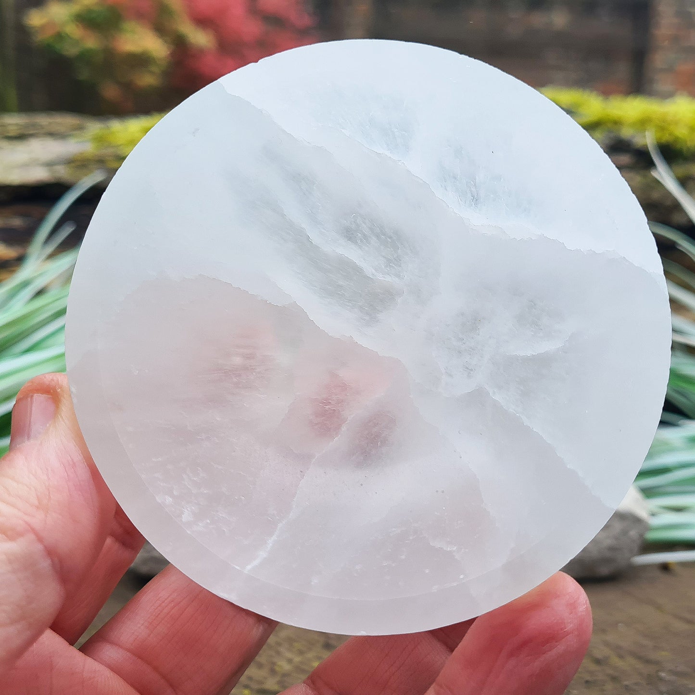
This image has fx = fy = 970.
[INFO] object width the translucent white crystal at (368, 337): 9.9 cm
